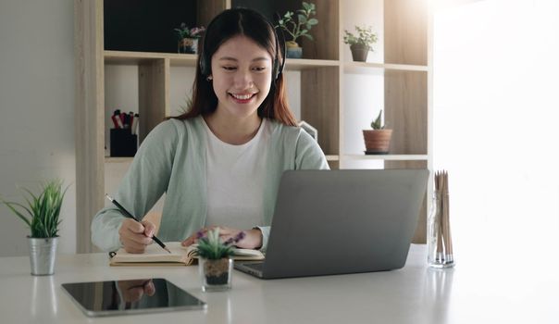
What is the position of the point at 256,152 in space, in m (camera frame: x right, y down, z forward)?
(-0.07, -0.03, 2.47)

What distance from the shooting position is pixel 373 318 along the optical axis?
1.26 meters

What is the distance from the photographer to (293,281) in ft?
5.24

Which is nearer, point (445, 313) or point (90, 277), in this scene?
point (445, 313)

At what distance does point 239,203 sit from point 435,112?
7.54 ft

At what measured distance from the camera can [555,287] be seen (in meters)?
1.59

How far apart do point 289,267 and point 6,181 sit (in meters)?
2.21

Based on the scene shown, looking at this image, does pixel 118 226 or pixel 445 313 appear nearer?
pixel 445 313

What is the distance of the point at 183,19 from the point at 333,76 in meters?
0.79

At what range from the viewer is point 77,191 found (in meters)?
3.48

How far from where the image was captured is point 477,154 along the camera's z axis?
13.7 feet

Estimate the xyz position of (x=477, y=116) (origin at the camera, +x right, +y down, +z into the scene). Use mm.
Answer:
(1086, -252, 4148)

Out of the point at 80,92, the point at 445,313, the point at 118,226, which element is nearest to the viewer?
the point at 445,313

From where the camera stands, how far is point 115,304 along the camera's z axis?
131 cm

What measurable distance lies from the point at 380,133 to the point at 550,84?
0.86 m

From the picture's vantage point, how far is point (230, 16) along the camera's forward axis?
231cm

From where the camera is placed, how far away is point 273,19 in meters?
3.81

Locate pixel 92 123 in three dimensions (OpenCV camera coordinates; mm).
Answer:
(-815, -167, 3279)

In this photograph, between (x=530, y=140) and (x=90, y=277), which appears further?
(x=530, y=140)

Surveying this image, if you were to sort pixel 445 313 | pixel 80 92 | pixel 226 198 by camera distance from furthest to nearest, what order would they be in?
pixel 80 92 → pixel 226 198 → pixel 445 313

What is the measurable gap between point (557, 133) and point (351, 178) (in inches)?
91.3

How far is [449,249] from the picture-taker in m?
1.80

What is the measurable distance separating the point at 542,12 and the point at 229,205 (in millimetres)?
2107
